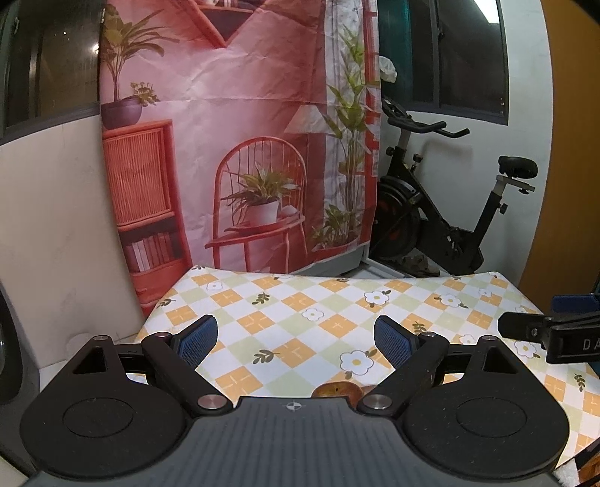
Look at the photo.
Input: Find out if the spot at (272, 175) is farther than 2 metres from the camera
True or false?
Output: False
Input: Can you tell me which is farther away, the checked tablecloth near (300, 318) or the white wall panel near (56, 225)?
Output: The white wall panel
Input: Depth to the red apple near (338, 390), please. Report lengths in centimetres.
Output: Around 29.8 centimetres
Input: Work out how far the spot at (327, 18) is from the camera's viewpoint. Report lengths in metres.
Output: Around 0.887 metres
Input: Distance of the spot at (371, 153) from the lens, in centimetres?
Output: Around 134.6 centimetres
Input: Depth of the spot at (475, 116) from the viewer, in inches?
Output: Around 49.1 inches
